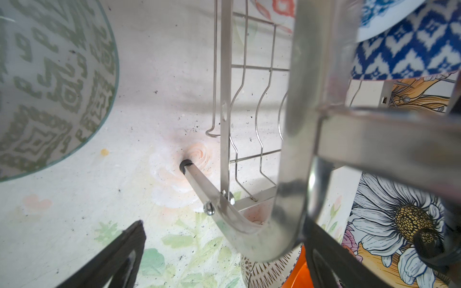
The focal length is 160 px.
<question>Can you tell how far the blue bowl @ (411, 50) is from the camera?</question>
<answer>About 11.7cm from the camera.</answer>
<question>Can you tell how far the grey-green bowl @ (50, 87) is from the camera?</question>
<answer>About 11.5cm from the camera.</answer>
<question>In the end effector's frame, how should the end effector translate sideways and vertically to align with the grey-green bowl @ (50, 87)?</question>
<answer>The gripper should go 12.3cm left and 6.7cm up.</answer>
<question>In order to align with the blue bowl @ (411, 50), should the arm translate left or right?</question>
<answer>Should be right.</answer>
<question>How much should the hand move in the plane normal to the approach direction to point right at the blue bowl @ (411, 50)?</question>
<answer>It's 13.7cm right and 8.9cm up.</answer>
